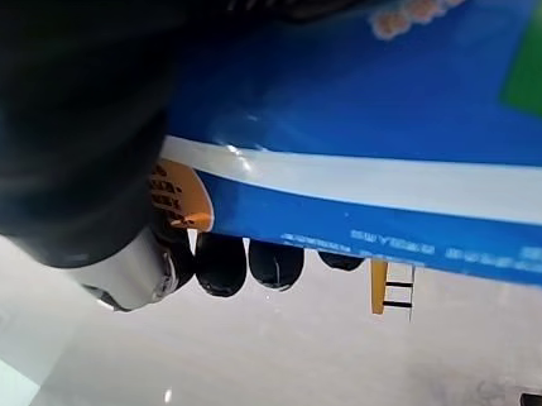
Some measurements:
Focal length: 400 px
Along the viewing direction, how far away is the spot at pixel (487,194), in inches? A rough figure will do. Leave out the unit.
3
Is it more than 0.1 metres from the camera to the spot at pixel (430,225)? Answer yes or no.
no
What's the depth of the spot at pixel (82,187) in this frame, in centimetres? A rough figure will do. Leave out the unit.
7
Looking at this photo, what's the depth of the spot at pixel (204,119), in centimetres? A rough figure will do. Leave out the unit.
8
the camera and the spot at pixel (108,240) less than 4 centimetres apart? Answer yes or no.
no
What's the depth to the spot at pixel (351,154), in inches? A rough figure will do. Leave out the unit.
3
